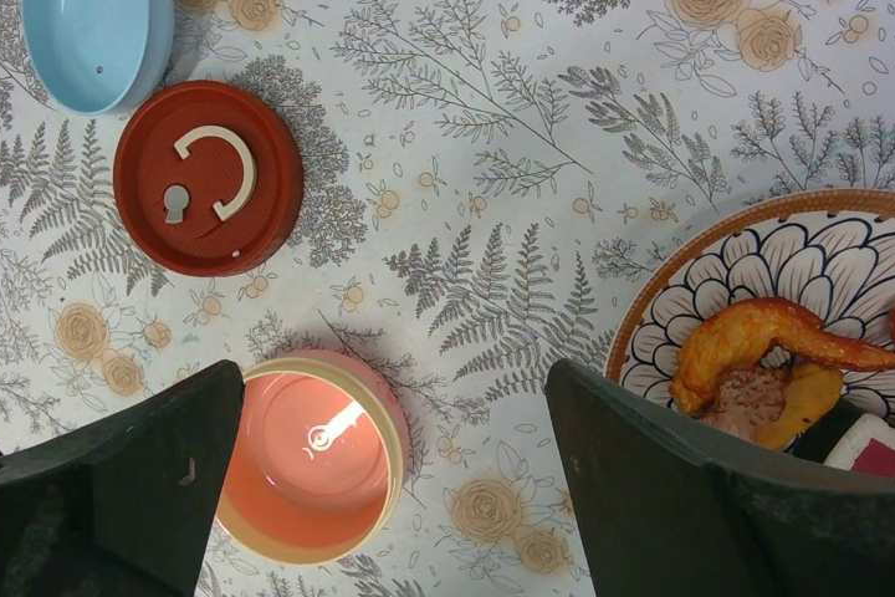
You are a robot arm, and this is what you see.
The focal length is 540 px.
Input: Starting from the centre of the picture, which direction leads toward the patterned dish seen at (818,249), left or right?
Output: right
Input: Which direction, right or left, would you tug the red-brown lid to get it nearer the middle of the image?
Output: right
